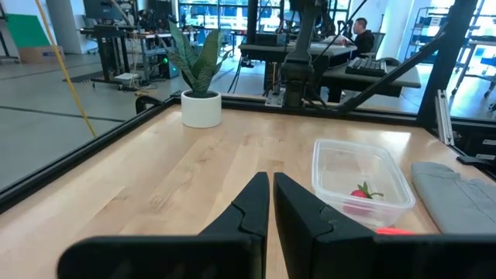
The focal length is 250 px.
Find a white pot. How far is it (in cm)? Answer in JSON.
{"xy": [202, 109], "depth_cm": 58.0}
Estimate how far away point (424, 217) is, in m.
0.34
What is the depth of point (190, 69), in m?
0.56
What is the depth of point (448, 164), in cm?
48.5
